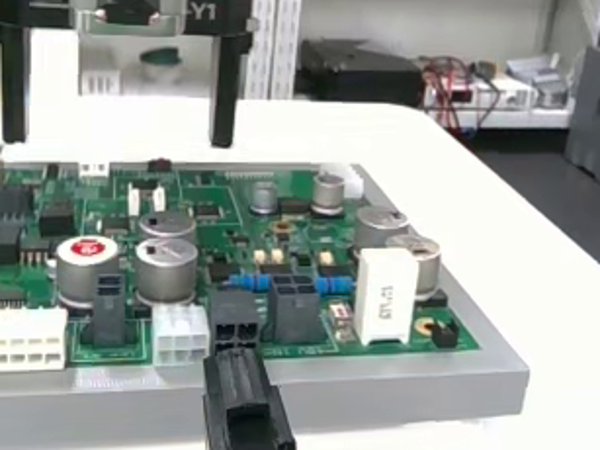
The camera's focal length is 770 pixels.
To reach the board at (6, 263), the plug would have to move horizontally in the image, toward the left.
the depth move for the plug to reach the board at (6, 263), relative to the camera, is farther
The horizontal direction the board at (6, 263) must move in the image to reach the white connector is right.
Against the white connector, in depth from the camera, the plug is closer.
